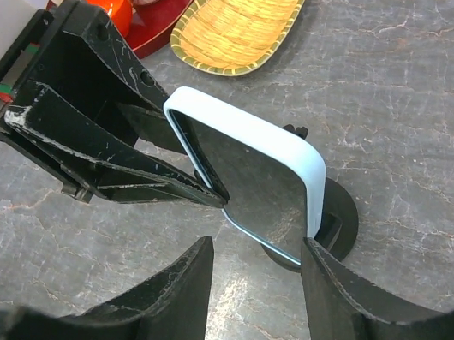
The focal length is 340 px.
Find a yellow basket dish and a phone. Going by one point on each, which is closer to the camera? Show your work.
Yellow basket dish: at (227, 34), depth ≈ 49.8 cm
Phone: at (267, 172), depth ≈ 13.9 cm
Comparison: 13.9 < 49.8
Closer: phone
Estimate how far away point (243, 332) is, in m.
0.353
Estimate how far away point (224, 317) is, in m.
0.363
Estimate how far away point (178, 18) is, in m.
0.506
